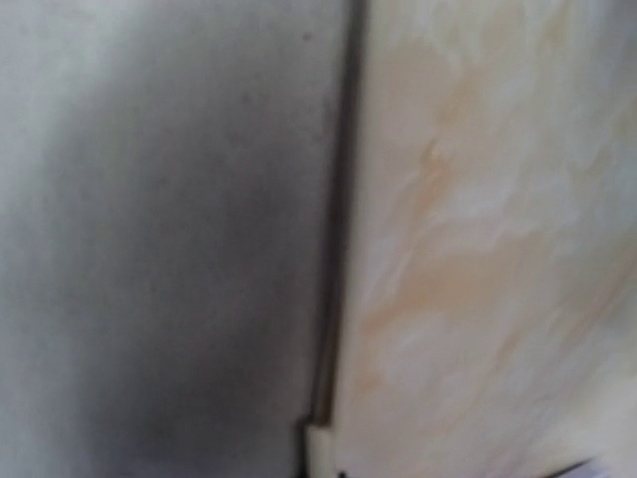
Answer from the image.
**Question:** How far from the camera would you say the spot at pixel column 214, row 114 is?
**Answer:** 8.4 cm

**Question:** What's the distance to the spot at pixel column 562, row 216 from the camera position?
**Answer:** 14.6 cm

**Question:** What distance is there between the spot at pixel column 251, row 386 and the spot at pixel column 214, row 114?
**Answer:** 5.9 cm

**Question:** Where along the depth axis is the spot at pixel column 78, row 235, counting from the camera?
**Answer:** 8.0 cm

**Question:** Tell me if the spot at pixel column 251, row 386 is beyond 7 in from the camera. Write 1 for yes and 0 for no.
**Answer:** 0

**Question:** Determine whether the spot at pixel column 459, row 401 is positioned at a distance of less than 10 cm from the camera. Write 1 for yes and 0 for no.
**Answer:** 0

